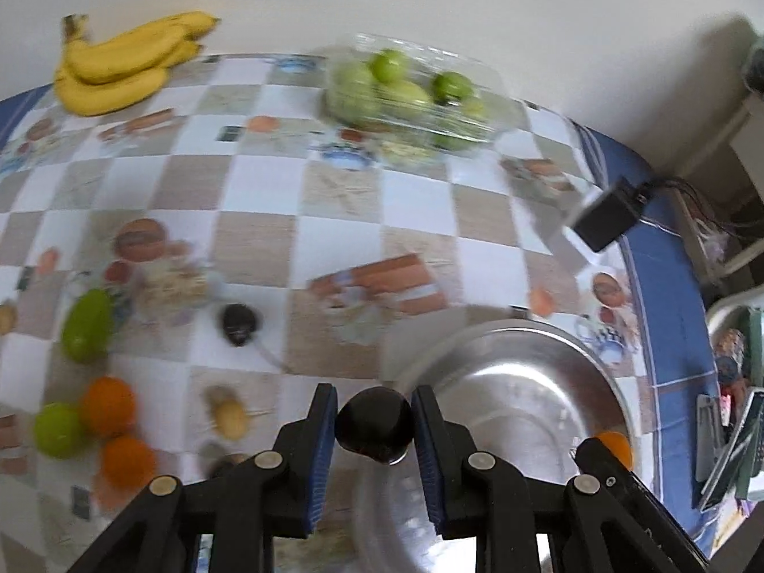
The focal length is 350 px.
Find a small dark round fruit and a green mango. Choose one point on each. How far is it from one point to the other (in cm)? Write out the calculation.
Small dark round fruit: at (374, 423), depth ≈ 11.2 cm
Green mango: at (87, 325), depth ≈ 18.4 cm
Gap across the image ≈ 19.6 cm
Depth gap = 18.4 − 11.2 = 7.2 cm
Total distance = √(gap across the image² + depth gap²) = √(19.6² + 7.2²) = 20.9 cm
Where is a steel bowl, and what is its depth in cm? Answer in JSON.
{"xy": [513, 391], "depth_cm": 25.1}
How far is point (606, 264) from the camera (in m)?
0.33
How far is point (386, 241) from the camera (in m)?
0.28
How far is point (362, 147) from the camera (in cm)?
31.3
